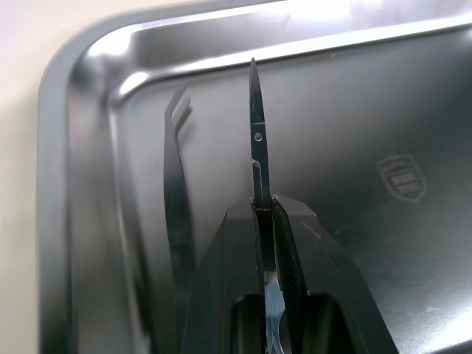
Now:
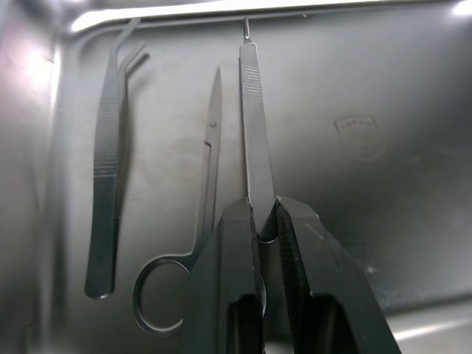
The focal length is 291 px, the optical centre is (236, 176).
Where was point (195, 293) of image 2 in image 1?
on the gripper
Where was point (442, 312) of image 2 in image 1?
out of view
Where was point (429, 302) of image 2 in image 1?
out of view
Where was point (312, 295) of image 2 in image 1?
on the gripper
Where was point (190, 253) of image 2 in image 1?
hidden
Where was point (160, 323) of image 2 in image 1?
out of view
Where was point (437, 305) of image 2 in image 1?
out of view
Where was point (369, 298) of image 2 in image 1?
on the gripper
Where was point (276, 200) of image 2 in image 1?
on the gripper
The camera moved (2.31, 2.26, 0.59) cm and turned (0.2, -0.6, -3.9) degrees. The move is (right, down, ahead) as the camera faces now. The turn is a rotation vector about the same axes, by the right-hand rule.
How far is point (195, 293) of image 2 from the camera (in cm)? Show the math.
Same point in image 1: it moves with the camera, so can't triangulate
Depth by eye ≈ 6.1 cm
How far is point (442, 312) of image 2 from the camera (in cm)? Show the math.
Same point in image 1: out of view, so can't triangulate
Depth by eye ≈ 10.1 cm
